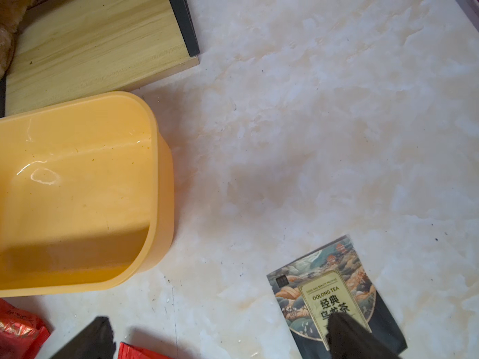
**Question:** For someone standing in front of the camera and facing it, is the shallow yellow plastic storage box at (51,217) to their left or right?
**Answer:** right

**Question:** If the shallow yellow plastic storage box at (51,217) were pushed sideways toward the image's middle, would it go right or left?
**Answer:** right

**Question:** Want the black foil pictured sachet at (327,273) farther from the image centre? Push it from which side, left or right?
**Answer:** left

